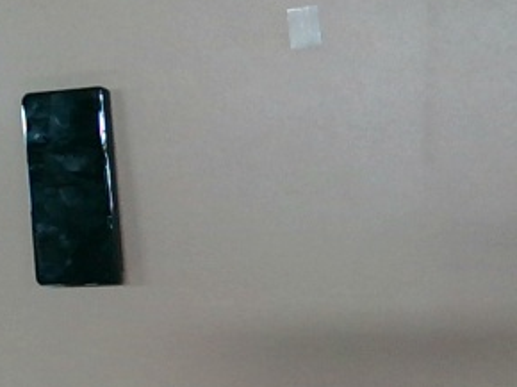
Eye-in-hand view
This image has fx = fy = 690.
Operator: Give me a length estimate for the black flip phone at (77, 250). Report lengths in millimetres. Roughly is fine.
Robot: 156
